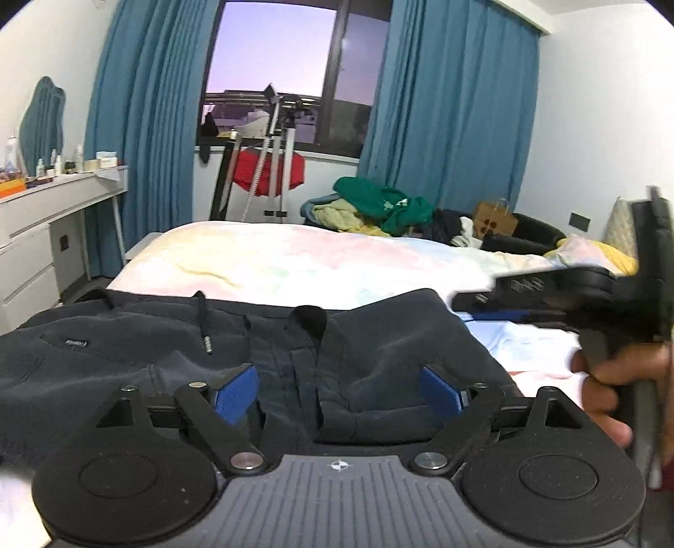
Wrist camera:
- Find the depth of pixel (476, 44). Use feet. No need to be exact. Write numbers in words.
- five feet
- From the camera's point of view, is pixel (160, 226) more than 2 feet away? Return a boolean.
- true
- Depth comparison between pixel (212, 330) and pixel (454, 200): which is farther?
- pixel (454, 200)
